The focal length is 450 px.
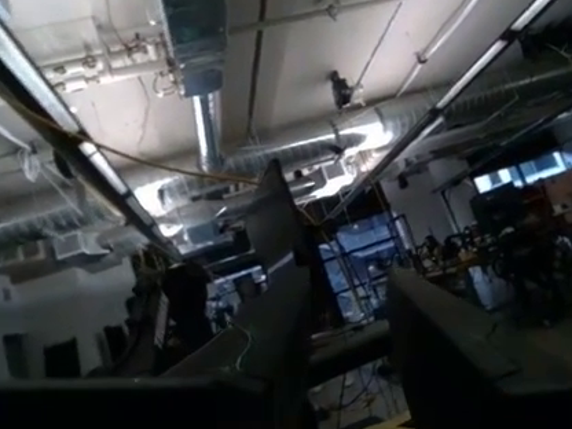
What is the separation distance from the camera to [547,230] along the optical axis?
451.9 centimetres

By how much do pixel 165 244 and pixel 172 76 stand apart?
8.398ft

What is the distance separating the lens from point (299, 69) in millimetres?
3991

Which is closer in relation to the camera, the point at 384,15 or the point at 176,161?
the point at 384,15

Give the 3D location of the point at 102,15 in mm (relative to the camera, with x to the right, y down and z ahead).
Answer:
(-1068, -1160, 2629)

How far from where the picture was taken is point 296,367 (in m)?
0.079

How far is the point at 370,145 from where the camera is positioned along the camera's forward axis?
529.6cm

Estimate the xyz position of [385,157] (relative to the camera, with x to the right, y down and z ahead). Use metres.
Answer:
(1.199, -0.683, 5.285)

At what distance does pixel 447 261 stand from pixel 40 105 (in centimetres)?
419.7

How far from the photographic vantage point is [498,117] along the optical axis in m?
5.433

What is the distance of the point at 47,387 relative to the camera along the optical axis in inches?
1.44

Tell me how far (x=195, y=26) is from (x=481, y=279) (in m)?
3.892

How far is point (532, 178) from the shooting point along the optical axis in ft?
16.132

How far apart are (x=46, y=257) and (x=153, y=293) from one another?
5045 mm

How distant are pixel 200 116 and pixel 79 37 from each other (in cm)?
114.9

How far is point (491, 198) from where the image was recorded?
474.4 cm

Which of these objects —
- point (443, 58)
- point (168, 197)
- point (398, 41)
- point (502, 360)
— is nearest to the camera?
point (502, 360)

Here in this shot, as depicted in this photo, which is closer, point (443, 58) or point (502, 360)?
point (502, 360)

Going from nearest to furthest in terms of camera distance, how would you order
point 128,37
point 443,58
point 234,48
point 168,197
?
point 128,37 → point 234,48 → point 443,58 → point 168,197

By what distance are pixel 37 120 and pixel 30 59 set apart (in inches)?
13.47

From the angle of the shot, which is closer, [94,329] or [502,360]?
[502,360]

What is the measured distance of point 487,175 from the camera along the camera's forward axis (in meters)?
5.122

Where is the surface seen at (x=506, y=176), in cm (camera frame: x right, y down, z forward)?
(256.9, -43.9, 504.0)
